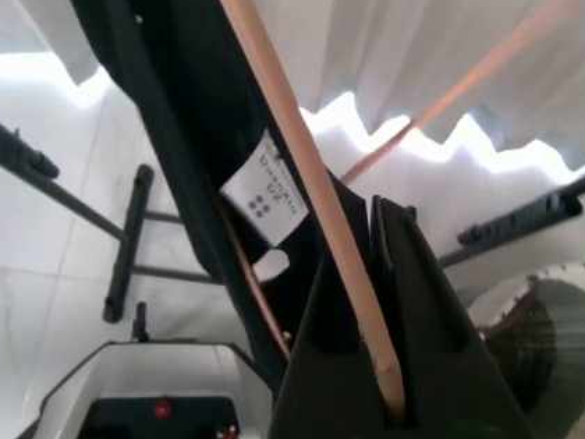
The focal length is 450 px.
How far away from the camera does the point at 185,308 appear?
3.657ft

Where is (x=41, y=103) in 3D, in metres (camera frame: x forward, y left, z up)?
(1.192, 0.638, 0.295)

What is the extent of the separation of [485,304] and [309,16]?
658mm

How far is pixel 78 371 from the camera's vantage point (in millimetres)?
870

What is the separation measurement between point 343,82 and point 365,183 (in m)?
0.267

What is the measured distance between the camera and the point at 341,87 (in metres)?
1.172

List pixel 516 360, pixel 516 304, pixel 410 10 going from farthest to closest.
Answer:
pixel 516 360 > pixel 410 10 > pixel 516 304

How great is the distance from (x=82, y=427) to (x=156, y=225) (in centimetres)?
48.0

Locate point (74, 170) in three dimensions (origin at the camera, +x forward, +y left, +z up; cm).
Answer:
(116.6, 54.3, 12.2)

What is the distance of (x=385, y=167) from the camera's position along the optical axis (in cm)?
120.5

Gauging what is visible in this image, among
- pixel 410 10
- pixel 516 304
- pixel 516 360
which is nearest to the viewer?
pixel 516 304

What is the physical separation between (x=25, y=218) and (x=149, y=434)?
620mm

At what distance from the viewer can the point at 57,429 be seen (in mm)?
815

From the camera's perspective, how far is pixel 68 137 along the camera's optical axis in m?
1.181

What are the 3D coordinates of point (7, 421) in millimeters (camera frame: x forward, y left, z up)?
(1033, 631, -449)

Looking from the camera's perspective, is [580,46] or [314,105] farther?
[314,105]

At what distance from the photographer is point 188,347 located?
2.874 ft

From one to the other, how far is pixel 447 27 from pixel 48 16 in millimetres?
864

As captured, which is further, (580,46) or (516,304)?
(580,46)

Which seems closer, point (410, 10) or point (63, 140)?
point (410, 10)

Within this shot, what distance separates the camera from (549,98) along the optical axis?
1021 mm

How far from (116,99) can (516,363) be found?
122.2cm

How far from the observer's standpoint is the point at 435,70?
0.988m
